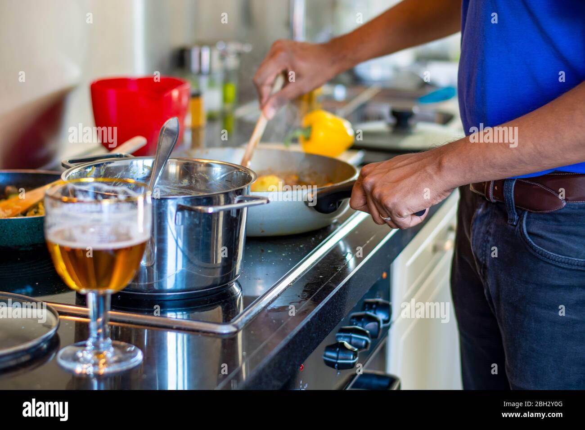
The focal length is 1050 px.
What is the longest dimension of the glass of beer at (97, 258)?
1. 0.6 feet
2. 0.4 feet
1
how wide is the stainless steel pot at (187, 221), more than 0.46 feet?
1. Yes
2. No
1
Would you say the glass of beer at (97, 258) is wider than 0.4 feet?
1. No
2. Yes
1
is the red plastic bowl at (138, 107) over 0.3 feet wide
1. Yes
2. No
1
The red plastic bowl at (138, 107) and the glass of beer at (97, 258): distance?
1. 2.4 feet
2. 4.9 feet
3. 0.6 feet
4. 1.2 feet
1
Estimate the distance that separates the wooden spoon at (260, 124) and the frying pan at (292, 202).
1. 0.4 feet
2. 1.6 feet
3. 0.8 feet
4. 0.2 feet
3
